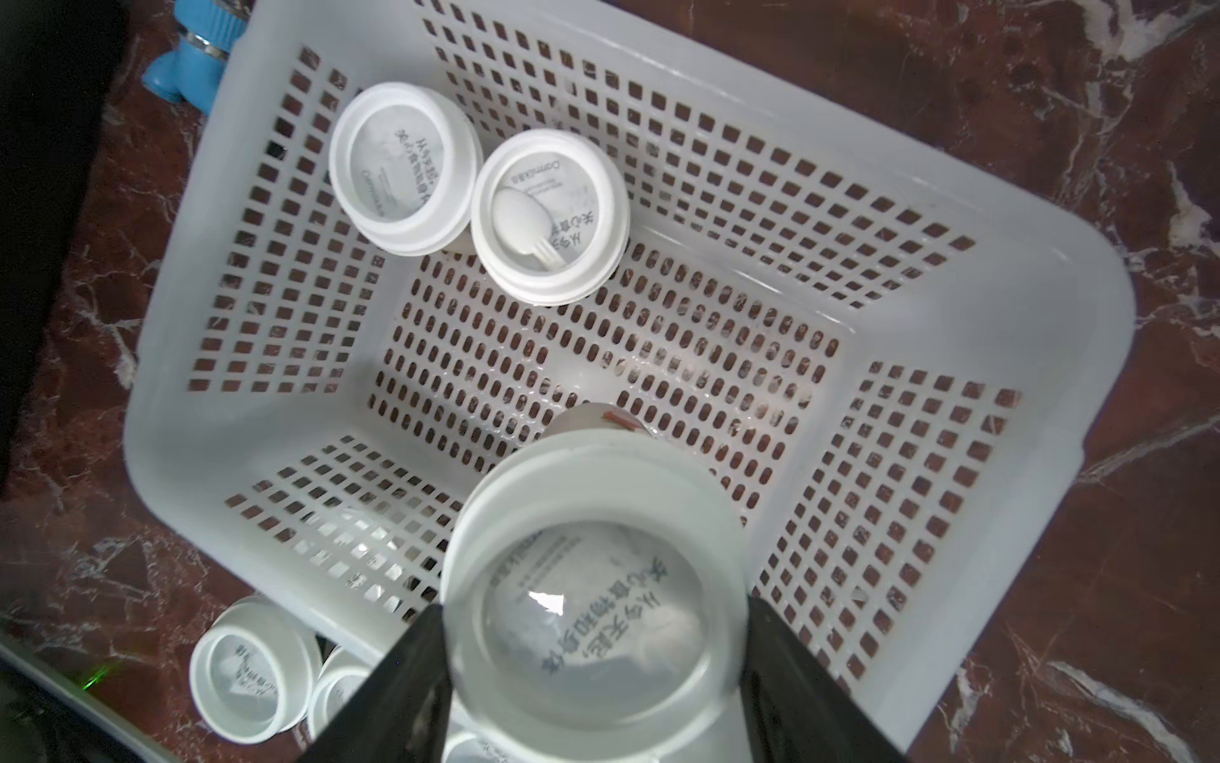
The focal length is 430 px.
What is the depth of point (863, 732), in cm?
6.0
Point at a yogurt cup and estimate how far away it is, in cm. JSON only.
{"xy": [595, 516], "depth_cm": 8.2}
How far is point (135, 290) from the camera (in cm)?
32.1
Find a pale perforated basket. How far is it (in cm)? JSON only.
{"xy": [1029, 278], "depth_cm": 15.2}
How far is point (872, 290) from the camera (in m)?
0.211
